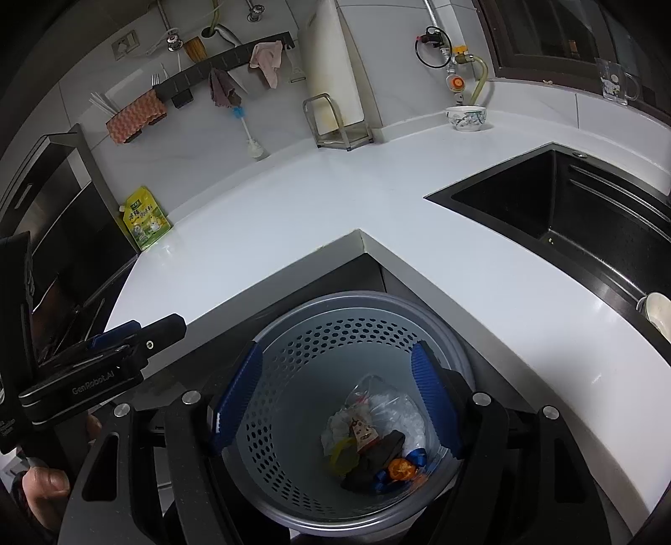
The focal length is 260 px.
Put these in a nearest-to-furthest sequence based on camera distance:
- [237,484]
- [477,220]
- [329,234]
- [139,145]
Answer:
[237,484], [477,220], [329,234], [139,145]

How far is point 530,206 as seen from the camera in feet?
1.221

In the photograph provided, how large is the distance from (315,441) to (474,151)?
60.3cm

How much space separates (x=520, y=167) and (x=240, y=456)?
1.868ft

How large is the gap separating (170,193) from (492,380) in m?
0.880

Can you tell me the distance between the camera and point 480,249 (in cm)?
20.7

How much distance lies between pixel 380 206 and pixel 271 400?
299 millimetres

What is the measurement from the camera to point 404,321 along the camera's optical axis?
28.4cm

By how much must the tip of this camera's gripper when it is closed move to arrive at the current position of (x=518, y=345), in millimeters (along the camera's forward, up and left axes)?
(4, -2, -116)

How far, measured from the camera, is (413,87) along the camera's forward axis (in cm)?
51.9

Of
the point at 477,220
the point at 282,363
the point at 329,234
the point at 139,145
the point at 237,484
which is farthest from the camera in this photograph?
the point at 139,145

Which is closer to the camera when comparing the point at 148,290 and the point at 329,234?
the point at 329,234

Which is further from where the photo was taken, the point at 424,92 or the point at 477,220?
the point at 424,92

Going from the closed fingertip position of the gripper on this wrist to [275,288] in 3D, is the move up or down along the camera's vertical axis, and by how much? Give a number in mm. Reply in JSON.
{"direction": "up", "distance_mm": 34}

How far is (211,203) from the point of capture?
0.684 metres

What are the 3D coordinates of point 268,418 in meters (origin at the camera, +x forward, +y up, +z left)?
(0.310, -0.180, 0.093)

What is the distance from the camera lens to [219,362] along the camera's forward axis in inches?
12.71

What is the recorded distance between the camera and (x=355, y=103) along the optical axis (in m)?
0.472

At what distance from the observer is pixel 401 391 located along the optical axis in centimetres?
40.9

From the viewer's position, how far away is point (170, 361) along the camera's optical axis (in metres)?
0.276

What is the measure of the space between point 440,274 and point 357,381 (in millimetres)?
284

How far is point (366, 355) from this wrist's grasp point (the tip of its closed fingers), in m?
0.259

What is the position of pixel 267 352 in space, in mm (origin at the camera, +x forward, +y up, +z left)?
(316, -85, 89)

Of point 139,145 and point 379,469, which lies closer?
point 379,469

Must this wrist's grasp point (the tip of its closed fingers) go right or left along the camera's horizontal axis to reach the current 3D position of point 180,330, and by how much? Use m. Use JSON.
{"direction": "left", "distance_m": 0.110}

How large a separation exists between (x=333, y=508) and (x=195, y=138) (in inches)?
35.33

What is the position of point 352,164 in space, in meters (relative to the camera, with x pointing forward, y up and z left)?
(0.493, 0.251, -0.033)
